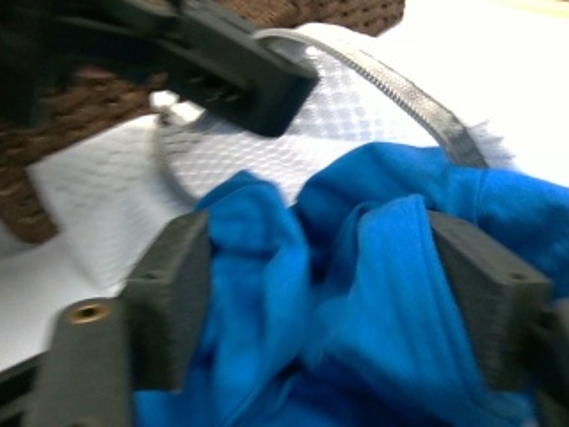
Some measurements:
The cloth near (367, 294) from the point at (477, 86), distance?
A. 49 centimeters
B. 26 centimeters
B

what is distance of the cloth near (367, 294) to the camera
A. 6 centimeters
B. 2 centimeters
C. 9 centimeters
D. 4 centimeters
C

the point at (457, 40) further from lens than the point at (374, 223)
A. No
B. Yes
B

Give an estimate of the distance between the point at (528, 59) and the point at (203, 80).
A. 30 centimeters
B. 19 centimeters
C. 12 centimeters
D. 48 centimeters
A

